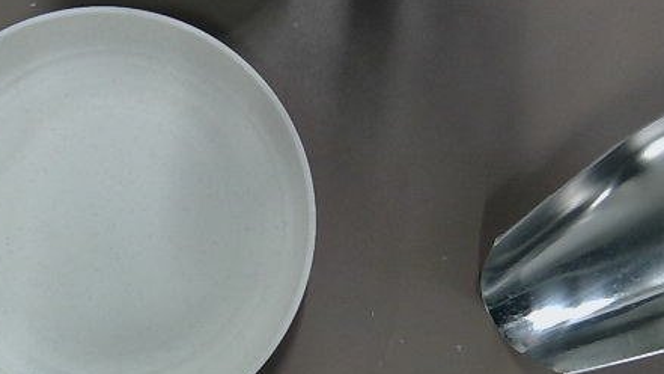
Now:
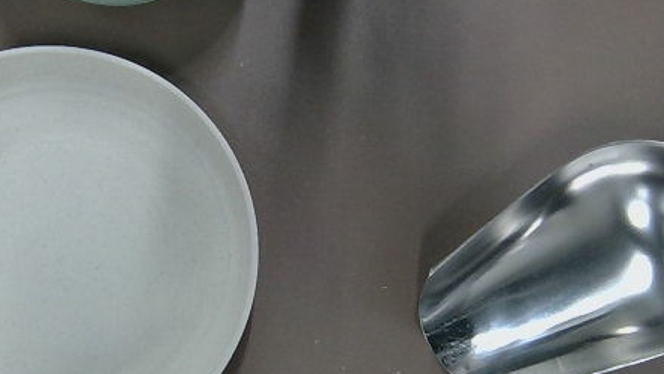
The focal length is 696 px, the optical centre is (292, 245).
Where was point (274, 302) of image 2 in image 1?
[330, 273]
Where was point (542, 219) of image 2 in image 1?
[613, 187]
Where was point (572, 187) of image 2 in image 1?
[647, 153]
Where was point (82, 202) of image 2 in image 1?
[132, 170]
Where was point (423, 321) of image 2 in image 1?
[485, 294]
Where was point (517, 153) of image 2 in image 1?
[586, 117]
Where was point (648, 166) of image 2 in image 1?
out of view
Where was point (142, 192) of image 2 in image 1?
[193, 159]
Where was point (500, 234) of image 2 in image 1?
[569, 203]
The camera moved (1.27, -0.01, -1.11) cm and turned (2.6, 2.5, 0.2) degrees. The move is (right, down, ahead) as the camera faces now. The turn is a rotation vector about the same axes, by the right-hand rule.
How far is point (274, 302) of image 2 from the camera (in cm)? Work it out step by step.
In image 1: (330, 273)
Lens distortion: small
Corrected for the turn = (330, 273) rotated by (-2.6, -2.5, -0.2) degrees = (300, 305)
Disparity in x = 300 - 274 = 26 px
Pixels from centre = 300 - 292 = 8 px
Depth = (focal length × move right - pixels from centre × move ahead) / disparity = (696 × 1.27 - 8 × (-1.11)) / 26 = (883.92 - (-8.88)) / 26 = 892.8 / 26 = 34.3 cm
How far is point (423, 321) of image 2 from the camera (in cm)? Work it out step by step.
In image 1: (485, 294)
Lens distortion: small
Corrected for the turn = (485, 294) rotated by (-2.6, -2.5, -0.2) degrees = (454, 325)
Disparity in x = 454 - 423 = 31 px
Pixels from centre = 454 - 292 = 162 px
Depth = (focal length × move right - pixels from centre × move ahead) / disparity = (696 × 1.27 - 162 × (-1.11)) / 31 = (883.92 - (-179.82)) / 31 = 1063.74 / 31 = 34.3 cm
